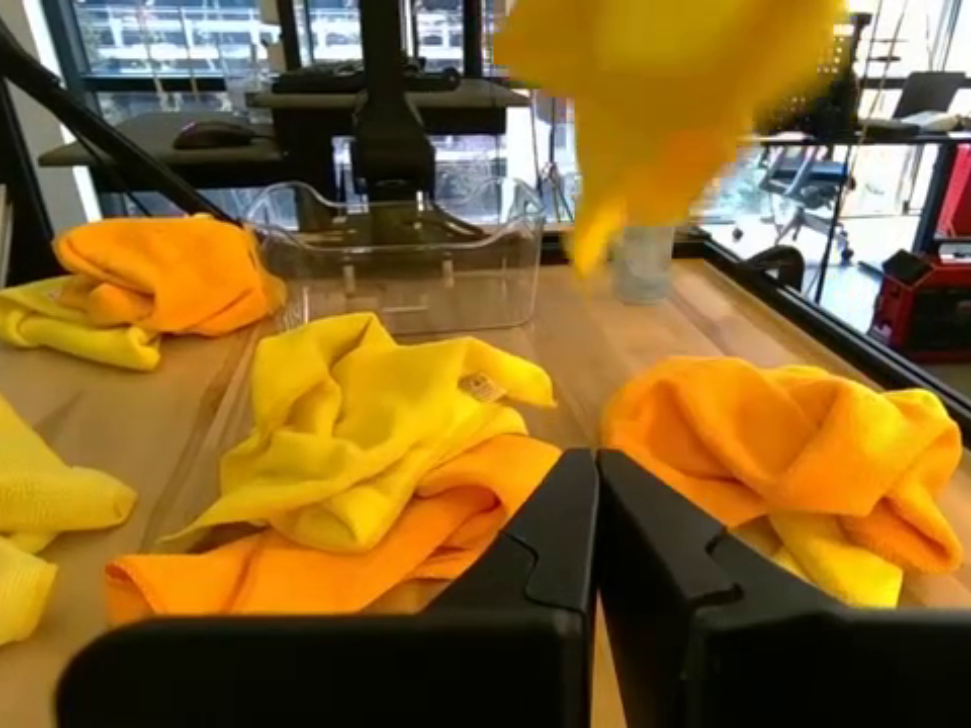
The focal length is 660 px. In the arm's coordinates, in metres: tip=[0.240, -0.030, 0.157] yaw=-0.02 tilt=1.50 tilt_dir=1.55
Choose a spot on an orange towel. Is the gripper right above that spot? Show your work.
Orange towel: at (789, 456)
Going straight down, the gripper lands: below the picture
Offset right in the picture ≈ 0.119 m
Offset up in the picture ≈ 0.192 m
Picture right, in the arm's axes = (cos(yaw), sin(yaw)) = (cos(-0.02), sin(-0.02)) = (1.000, -0.020)
Picture up, in the arm's axes = (-sin(yaw), cos(yaw)) = (0.020, 1.000)
Move = offset right × picture right + offset up × picture up = 0.119 × (1.000, -0.020) + 0.192 × (0.020, 1.000) = (0.123, 0.190) m
New position = tip + move = (0.240, -0.030) + (0.123, 0.190) = (0.363, 0.160) m
Length of the move = √(0.123² + 0.190²) = 0.226 m
Lined up (within 0.02 m)? 0.226 ≥ 0.02, so no
